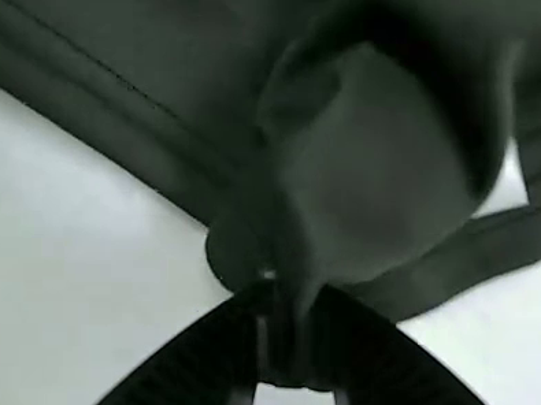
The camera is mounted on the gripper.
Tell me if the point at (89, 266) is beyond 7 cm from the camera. Yes.
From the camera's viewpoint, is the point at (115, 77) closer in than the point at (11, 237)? Yes.
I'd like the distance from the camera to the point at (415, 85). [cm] 13.2 cm.
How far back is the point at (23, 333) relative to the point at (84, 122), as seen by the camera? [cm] 2.9 cm.
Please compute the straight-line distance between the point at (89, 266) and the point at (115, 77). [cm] 5.3 cm.
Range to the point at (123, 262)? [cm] 16.9 cm.
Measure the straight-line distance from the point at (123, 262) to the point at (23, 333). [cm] 3.9 cm.
